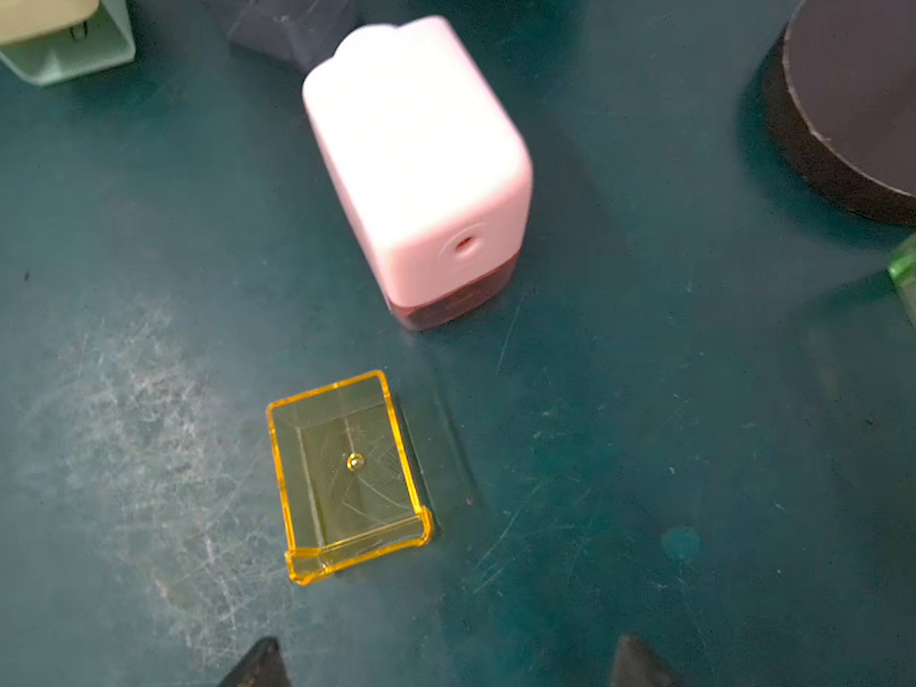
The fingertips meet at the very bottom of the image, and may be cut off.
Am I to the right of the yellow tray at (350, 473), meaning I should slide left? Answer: Yes.
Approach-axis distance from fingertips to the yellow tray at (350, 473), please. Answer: About 104 millimeters.
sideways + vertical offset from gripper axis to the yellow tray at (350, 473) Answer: 37 millimeters to the left and 34 millimeters down.
